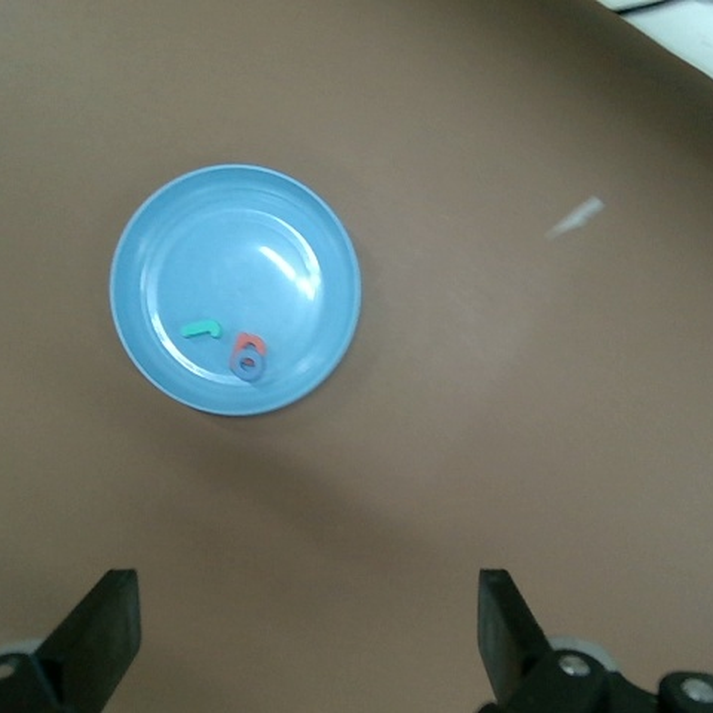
Looking at the gripper, is the blue plate @ (156, 239) off to its left or its right?
a: right b: left
-> b
In the approach direction, what's the distance between the fingertips and the blue plate @ (156, 239)?
a: 13 inches b: 19 inches
-> a
Am I supposed to move up or down in my camera frame to point at the blue plate @ (156, 239)?
a: down b: up
-> b
